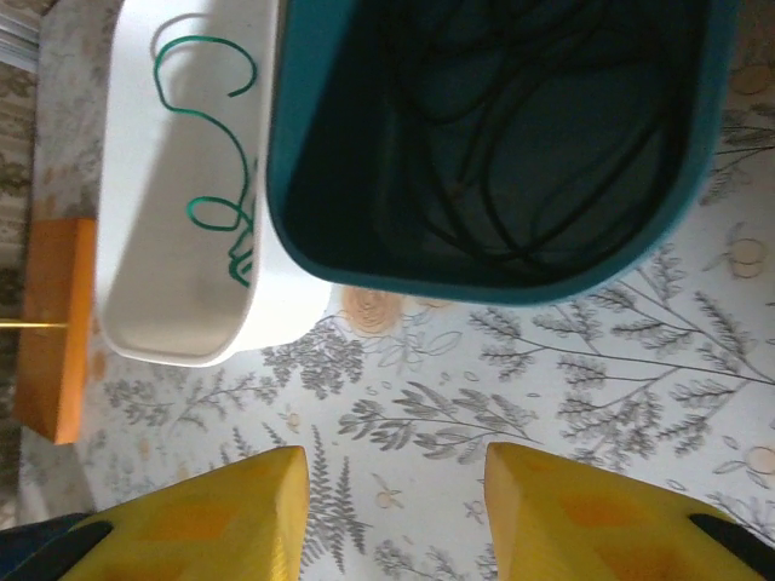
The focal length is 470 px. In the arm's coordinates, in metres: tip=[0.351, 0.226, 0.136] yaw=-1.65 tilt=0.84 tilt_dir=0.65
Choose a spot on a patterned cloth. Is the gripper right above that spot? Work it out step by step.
Patterned cloth: at (642, 378)
Going straight down, the gripper lands at: (573, 411)
Gap right in the image ≈ 0.026 m
Gap up in the image ≈ 0.013 m
Image right, in the arm's axes = (cos(yaw), sin(yaw)) = (cos(-1.65), sin(-1.65)) = (-0.079, -0.997)
Image up, in the arm's axes = (-sin(yaw), cos(yaw)) = (0.997, -0.079)
Move = gap right × image right + gap up × image up = 0.026 × (-0.079, -0.997) + 0.013 × (0.997, -0.079) = (0.011, -0.027) m
Target = tip + move = (0.351, 0.226) + (0.011, -0.027) = (0.362, 0.199) m
Length of the move = √(0.011² + (-0.027)²) = 0.029 m
Lined up (within 0.02 m)? 0.029 ≥ 0.02, so no
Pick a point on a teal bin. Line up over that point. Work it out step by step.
Teal bin: at (354, 212)
Going straight down, the gripper lands at: (573, 411)
Gap right in the image ≈ -0.090 m
Gap up in the image ≈ 0.094 m
Image right, in the arm's axes = (cos(yaw), sin(yaw)) = (cos(-1.65), sin(-1.65)) = (-0.079, -0.997)
Image up, in the arm's axes = (-sin(yaw), cos(yaw)) = (0.997, -0.079)
Move = gap right × image right + gap up × image up = -0.090 × (-0.079, -0.997) + 0.094 × (0.997, -0.079) = (0.101, 0.082) m
Target = tip + move = (0.351, 0.226) + (0.101, 0.082) = (0.452, 0.308) m
Length of the move = √(0.101² + 0.082²) = 0.130 m
Lined up already (within 0.02 m)? 0.130 ≥ 0.02, so no
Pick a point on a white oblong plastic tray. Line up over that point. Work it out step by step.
White oblong plastic tray: at (171, 303)
Going straight down, the gripper lands at: (573, 411)
Gap right in the image ≈ -0.256 m
Gap up in the image ≈ 0.064 m
Image right, in the arm's axes = (cos(yaw), sin(yaw)) = (cos(-1.65), sin(-1.65)) = (-0.079, -0.997)
Image up, in the arm's axes = (-sin(yaw), cos(yaw)) = (0.997, -0.079)
Move = gap right × image right + gap up × image up = -0.256 × (-0.079, -0.997) + 0.064 × (0.997, -0.079) = (0.084, 0.250) m
Target = tip + move = (0.351, 0.226) + (0.084, 0.250) = (0.435, 0.476) m
Length of the move = √(0.084² + 0.250²) = 0.264 m
Lined up already (within 0.02 m)? 0.264 ≥ 0.02, so no
